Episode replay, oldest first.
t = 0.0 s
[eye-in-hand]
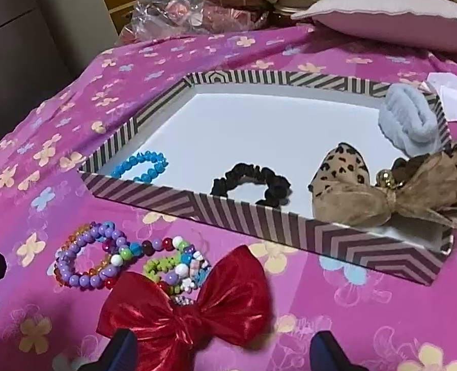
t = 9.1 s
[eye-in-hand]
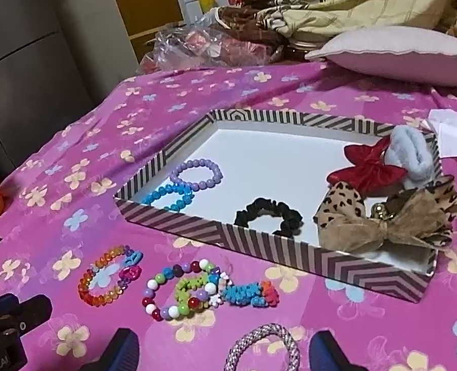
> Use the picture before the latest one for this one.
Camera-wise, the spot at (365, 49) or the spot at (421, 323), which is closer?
The spot at (421, 323), it seems.
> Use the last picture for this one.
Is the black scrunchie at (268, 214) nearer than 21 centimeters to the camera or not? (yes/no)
no
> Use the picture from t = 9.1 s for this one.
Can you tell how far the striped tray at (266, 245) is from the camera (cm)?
It's roughly 25.4 centimeters from the lens.
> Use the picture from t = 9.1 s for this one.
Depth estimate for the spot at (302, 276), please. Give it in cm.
The depth is 24.8 centimeters.
